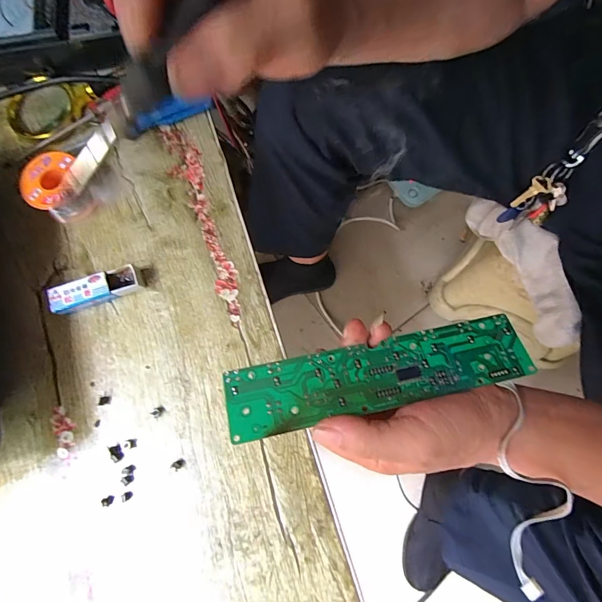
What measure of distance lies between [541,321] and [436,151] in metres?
0.304

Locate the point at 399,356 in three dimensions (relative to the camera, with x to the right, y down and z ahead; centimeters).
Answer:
(6.8, 3.8, 24.3)

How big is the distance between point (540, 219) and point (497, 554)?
1.381 feet

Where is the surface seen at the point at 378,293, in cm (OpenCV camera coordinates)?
(17.5, -1.7, 79.4)

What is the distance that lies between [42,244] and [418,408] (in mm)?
347

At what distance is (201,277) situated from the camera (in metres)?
0.310

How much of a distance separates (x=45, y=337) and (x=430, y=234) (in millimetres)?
753

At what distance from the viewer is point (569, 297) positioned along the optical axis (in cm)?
45.7

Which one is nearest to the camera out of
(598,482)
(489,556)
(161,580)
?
(598,482)

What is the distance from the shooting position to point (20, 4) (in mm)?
332

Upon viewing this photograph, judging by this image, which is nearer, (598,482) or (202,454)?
(598,482)

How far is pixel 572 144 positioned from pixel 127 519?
559 millimetres

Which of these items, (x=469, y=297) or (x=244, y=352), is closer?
(x=244, y=352)

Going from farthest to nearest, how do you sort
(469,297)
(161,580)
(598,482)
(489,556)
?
1. (469,297)
2. (489,556)
3. (161,580)
4. (598,482)

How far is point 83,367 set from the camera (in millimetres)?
297

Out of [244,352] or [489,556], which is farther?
[489,556]

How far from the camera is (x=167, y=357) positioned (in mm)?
297

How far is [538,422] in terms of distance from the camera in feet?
0.741

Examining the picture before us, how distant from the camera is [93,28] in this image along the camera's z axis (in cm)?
32.6

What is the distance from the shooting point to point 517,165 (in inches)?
15.75

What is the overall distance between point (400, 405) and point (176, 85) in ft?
0.698

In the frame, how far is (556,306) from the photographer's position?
18.69 inches

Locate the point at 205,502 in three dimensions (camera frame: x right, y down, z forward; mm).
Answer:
(-74, 156, 273)
